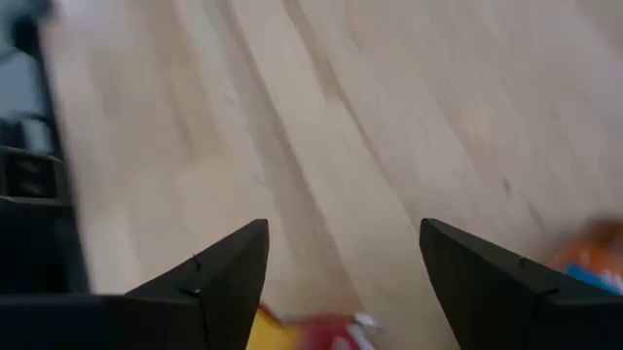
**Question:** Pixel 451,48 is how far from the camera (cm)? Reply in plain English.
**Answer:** The camera sees pixel 451,48 at a depth of 19.8 cm.

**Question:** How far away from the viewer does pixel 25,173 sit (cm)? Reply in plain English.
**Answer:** The estimated depth of pixel 25,173 from the camera is 22.7 cm.

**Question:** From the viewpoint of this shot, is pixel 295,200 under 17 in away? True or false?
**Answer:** True

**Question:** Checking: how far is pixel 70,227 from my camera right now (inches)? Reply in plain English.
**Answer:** Along the camera's viewing axis, pixel 70,227 is 10.0 in out.

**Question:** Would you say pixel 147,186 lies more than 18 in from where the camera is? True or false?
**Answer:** False

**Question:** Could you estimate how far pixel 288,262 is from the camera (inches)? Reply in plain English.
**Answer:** Pixel 288,262 lies at roughly 7.9 in from the camera.

